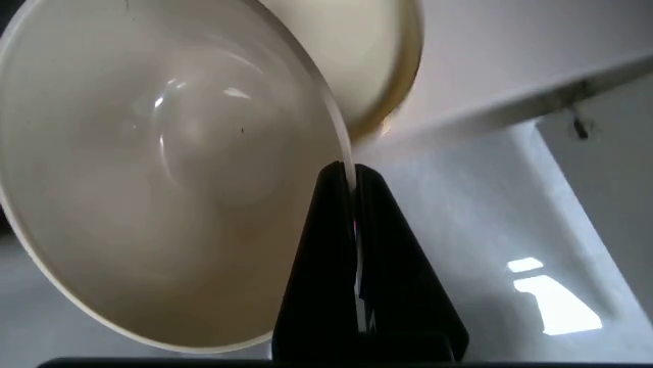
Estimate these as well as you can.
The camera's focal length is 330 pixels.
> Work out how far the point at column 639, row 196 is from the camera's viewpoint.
That's 32.9 centimeters.
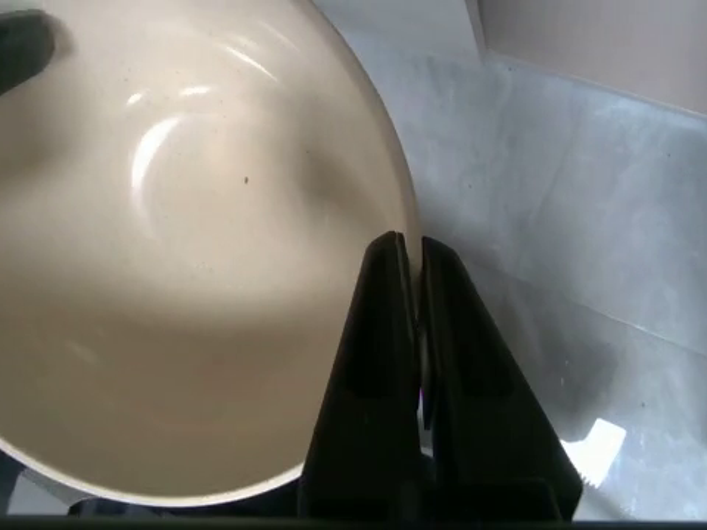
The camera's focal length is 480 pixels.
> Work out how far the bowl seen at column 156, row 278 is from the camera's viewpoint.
That's 19.2 centimeters.
